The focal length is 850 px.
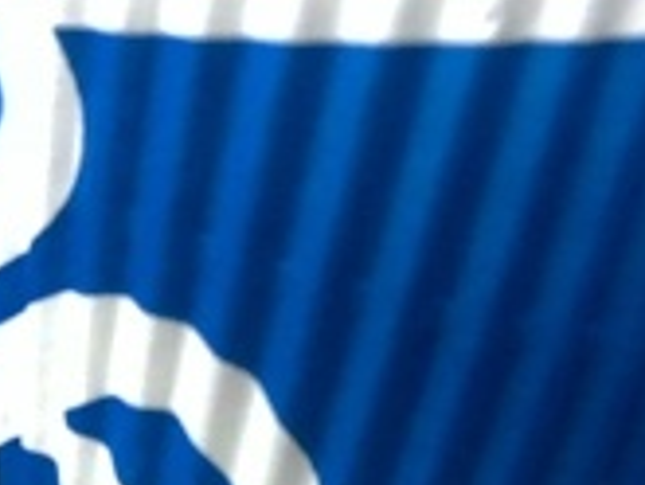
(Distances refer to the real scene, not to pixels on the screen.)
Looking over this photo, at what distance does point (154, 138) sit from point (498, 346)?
2.3 cm

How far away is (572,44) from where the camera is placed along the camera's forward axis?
46 millimetres

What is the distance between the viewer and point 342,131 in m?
0.047

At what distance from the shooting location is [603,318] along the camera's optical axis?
1.99 inches

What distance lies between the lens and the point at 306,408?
5.1 centimetres

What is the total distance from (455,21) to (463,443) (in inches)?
0.96

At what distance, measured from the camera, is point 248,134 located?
0.048 m

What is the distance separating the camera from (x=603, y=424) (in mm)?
53

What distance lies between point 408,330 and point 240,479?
0.048ft

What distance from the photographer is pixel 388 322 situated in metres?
0.050

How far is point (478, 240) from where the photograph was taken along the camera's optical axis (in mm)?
48

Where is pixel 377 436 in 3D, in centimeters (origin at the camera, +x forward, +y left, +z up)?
(5.1, -0.3, -1.2)

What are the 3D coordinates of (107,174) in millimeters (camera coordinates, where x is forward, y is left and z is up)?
(50, 13, 4)

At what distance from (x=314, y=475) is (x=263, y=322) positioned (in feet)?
0.034

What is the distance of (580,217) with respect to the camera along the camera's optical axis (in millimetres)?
49

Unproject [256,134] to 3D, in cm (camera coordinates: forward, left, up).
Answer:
(4.8, 0.4, 0.6)
